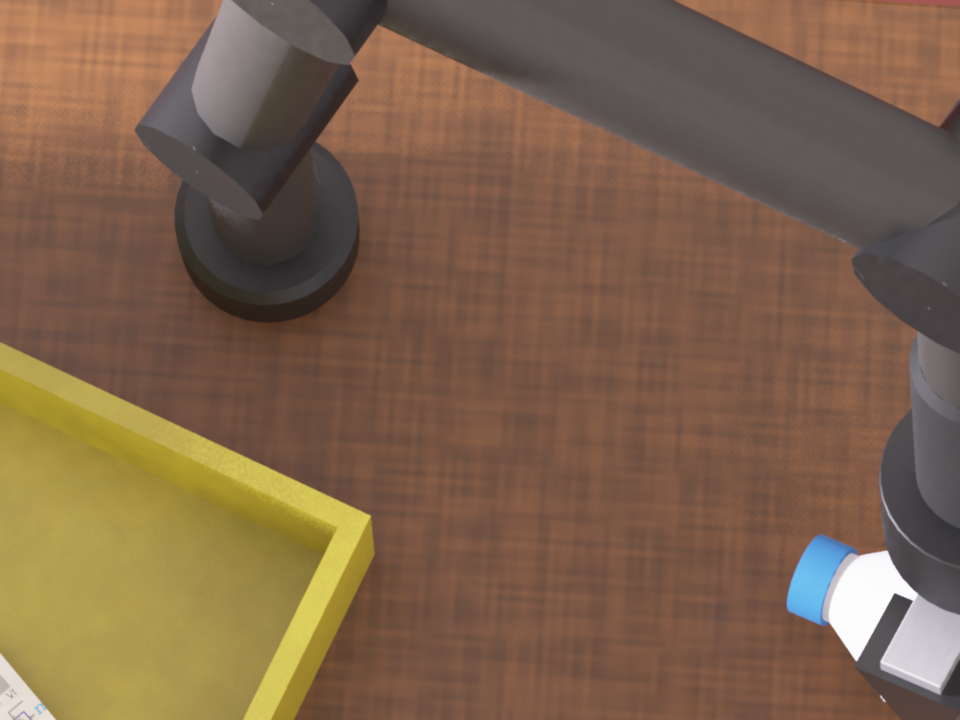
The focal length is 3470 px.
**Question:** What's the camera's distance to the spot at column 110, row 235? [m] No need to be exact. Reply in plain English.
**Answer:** That's 1.3 m.

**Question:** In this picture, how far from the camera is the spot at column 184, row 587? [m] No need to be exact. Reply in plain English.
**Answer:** 1.3 m or so.

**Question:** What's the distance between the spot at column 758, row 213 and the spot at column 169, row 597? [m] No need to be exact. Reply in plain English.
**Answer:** It's about 0.3 m.

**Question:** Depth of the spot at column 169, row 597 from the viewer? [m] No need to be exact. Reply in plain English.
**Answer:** 1.3 m or so.

